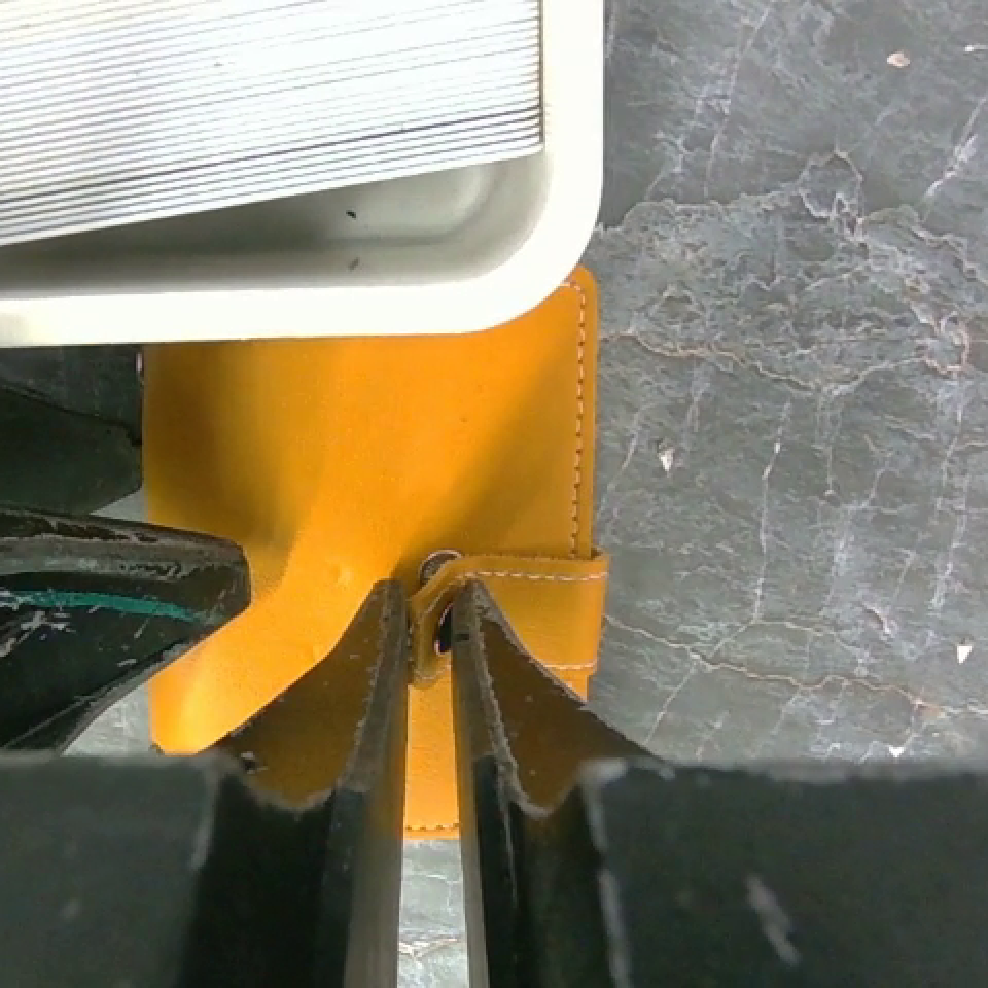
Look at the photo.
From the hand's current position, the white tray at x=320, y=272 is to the left.
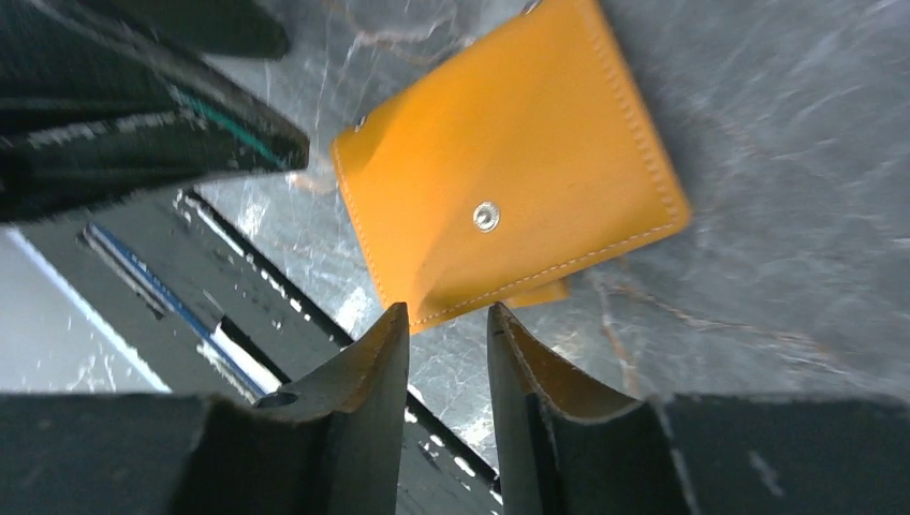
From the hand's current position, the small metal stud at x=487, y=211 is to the right.
